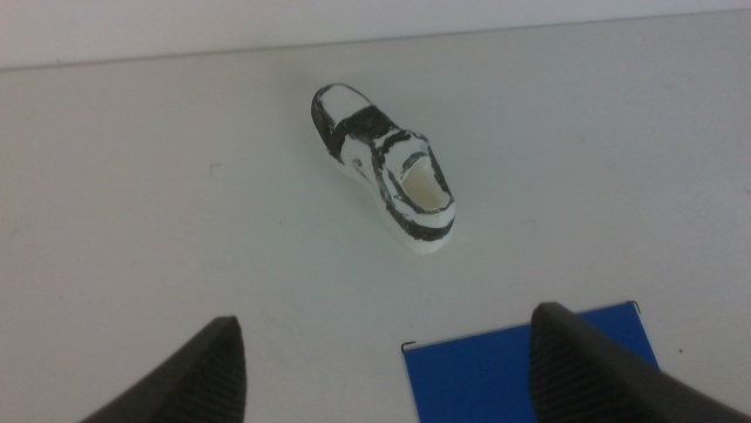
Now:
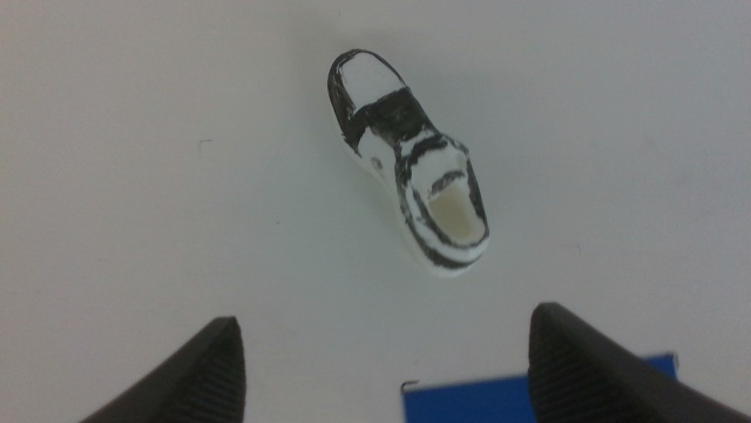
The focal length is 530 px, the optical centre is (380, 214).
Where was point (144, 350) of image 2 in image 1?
[177, 336]
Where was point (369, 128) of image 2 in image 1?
[347, 135]
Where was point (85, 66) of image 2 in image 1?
[117, 121]
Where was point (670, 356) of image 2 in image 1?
[631, 304]
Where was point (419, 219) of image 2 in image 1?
[396, 196]
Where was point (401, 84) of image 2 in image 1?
[370, 103]
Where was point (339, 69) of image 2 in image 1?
[320, 98]
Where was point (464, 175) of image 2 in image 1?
[426, 155]
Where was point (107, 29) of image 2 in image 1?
[134, 93]
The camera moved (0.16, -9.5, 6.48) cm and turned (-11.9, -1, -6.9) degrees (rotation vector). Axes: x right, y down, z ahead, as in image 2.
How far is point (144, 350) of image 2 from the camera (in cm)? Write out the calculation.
Match in image 1: (177, 336)
Lens distortion: small
Corrected for the turn = (177, 336) rotated by (11.9, 1, 6.9) degrees = (185, 200)
Disparity in y = 200 − 350 = -150 px
Pixels from centre = 200 − 214 = -14 px
Depth = (focal length × move down − pixels from centre × move ahead) / disparity = (530 × (-9.5) − (-14) × 6.48) / (-150) = (-5035 − (-90.72)) / (-150) = -4944.28 / (-150) = 33.0 cm
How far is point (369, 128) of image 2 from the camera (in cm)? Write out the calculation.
Match in image 1: (347, 135)
Lens distortion: small
Corrected for the turn = (347, 135) rotated by (11.9, 1, 6.9) degrees = (372, 14)
Disparity in y = 14 − 128 = -114 px
Pixels from centre = 14 − 214 = -200 px
Depth = (focal length × move down − pixels from centre × move ahead) / disparity = (530 × (-9.5) − (-200) × 6.48) / (-114) = (-5035 − (-1296)) / (-114) = -3739 / (-114) = 32.8 cm
